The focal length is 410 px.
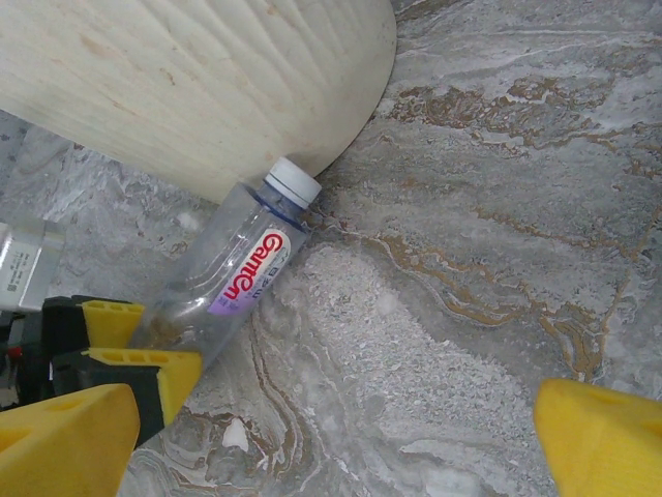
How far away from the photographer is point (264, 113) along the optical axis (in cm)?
22.1

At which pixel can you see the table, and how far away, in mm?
[497,259], 203 mm

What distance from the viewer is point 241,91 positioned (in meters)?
0.20

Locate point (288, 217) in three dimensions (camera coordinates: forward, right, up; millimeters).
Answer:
(232, -25, 18)

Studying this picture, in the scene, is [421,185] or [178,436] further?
[178,436]

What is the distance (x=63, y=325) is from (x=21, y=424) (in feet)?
0.70

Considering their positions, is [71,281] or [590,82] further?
[71,281]

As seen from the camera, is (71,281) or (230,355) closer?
(230,355)

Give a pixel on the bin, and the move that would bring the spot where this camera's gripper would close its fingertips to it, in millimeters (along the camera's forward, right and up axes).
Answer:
(207, 83), offset (100, -61, 115)

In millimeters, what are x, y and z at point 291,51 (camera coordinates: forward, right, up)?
(205, -21, 101)

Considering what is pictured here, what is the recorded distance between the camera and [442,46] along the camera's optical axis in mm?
263

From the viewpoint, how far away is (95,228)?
42.2 cm

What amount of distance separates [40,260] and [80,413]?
0.15 meters

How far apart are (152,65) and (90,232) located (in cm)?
31.0

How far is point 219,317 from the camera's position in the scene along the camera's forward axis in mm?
239

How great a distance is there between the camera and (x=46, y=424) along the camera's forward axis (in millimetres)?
72

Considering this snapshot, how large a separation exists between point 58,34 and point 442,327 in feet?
0.69

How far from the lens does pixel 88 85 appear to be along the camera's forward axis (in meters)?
0.18

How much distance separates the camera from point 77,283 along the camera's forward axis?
40.5cm
